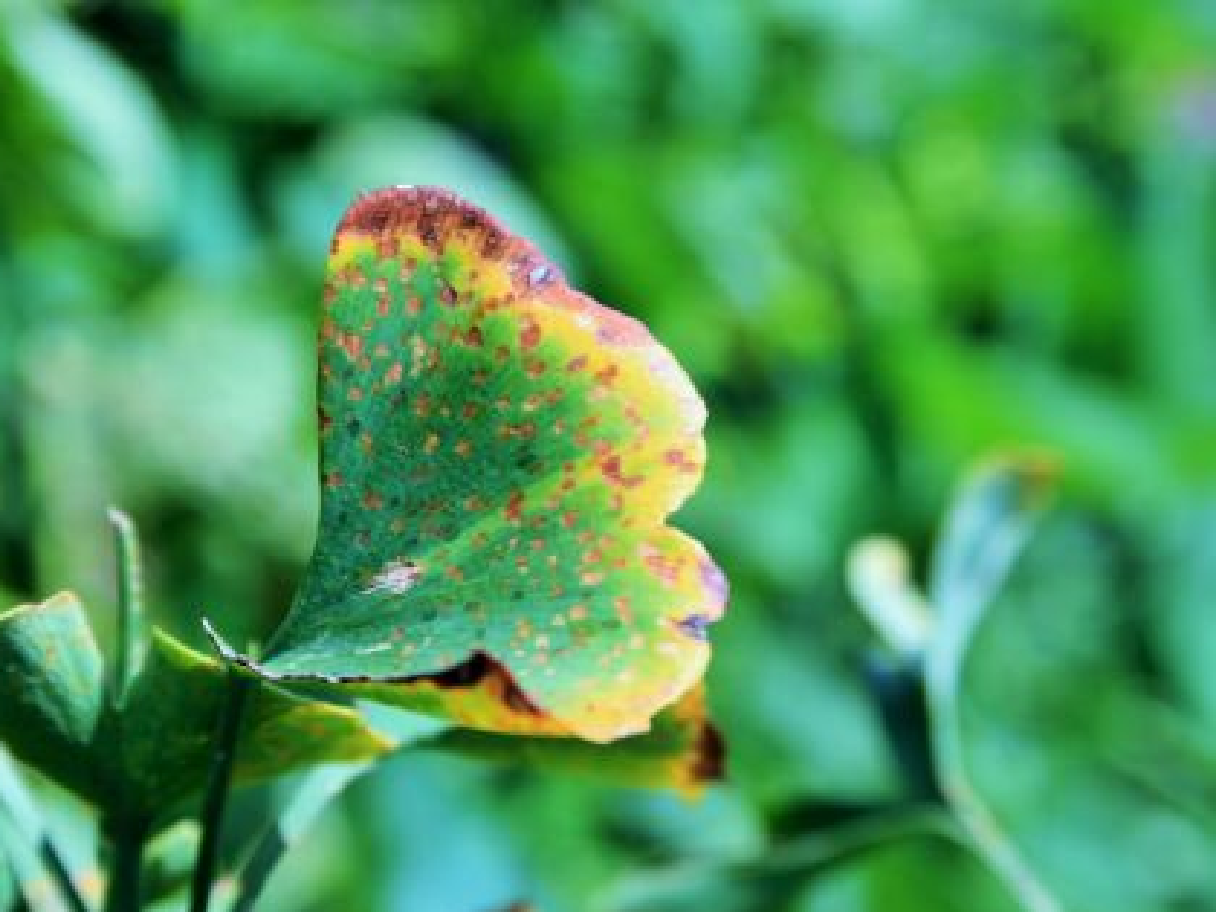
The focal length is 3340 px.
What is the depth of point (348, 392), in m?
0.292
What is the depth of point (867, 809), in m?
0.410
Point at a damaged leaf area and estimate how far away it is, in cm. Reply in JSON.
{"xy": [96, 733], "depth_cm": 30.9}
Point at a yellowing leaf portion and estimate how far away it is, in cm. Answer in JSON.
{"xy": [496, 490], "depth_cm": 29.0}
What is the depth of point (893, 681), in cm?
40.7
